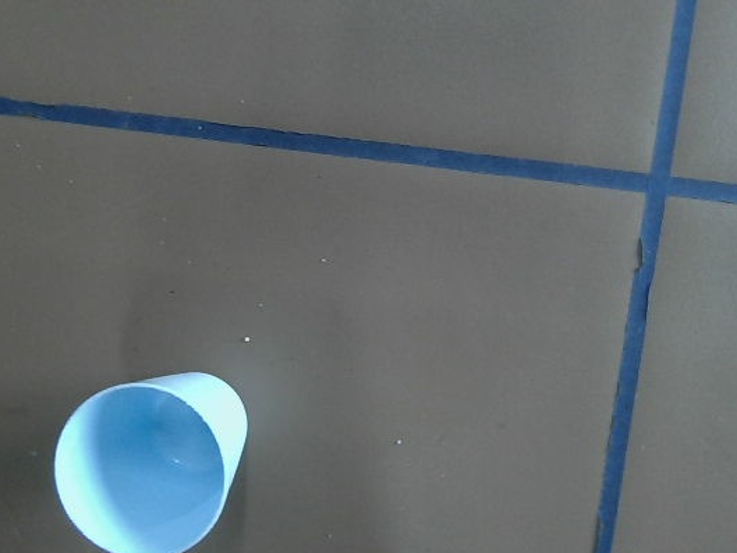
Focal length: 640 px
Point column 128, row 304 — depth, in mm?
355 mm.
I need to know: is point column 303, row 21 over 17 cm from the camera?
Yes.
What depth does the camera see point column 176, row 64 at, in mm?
348 mm.
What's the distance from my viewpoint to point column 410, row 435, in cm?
35 cm.
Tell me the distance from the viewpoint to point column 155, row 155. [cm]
35 cm.
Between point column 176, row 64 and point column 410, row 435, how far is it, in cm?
24 cm.
